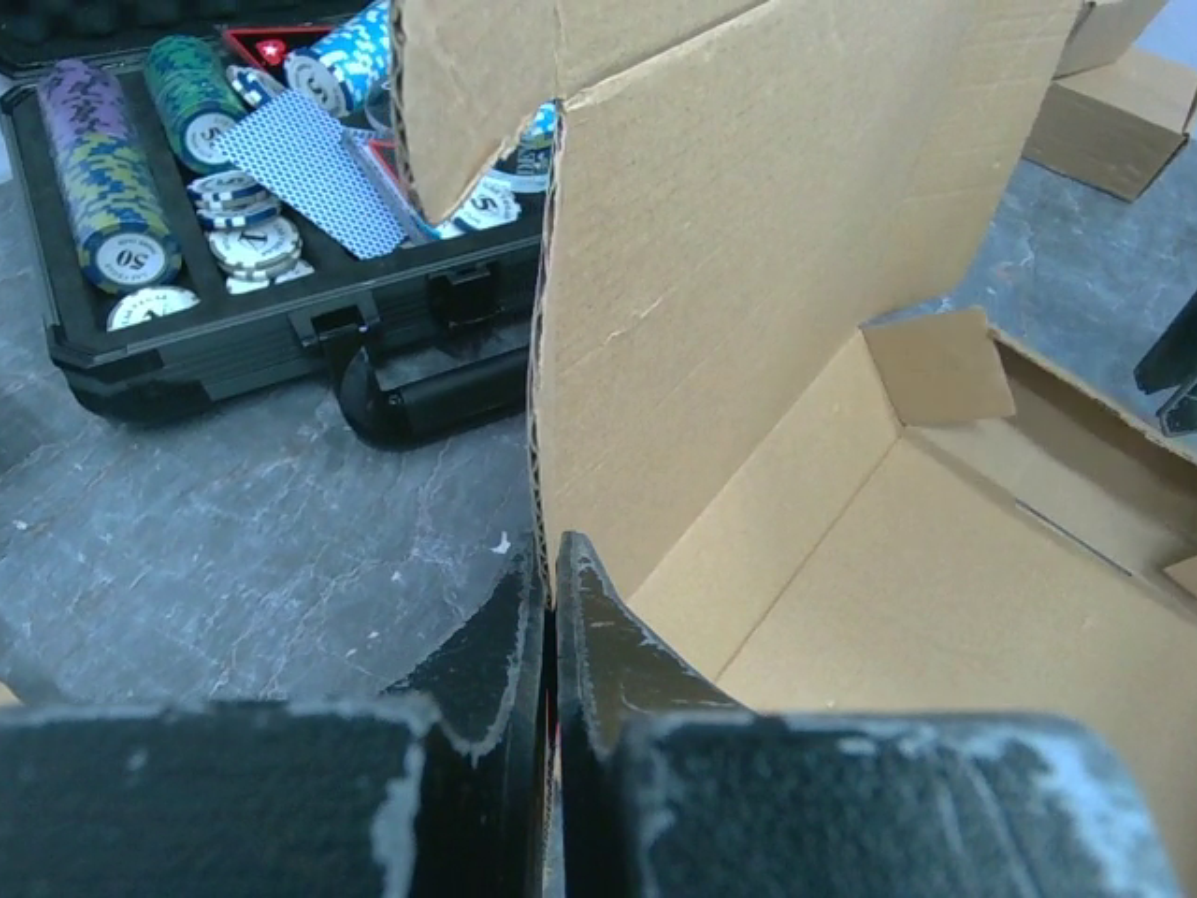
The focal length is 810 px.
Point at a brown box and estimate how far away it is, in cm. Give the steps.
Position in the image: (1110, 131)
Edge pixels: (1090, 183), (1144, 52)
Size in pixels = √((1144 - 1090)² + (183 - 52)²) = 142 px
True size ≈ 9.9 cm
Depth = focal length · true size / size in pixels = 810 · 9.9 / 142 = 56.5 cm
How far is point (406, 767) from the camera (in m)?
0.033
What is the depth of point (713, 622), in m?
0.319
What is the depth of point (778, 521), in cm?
34.7
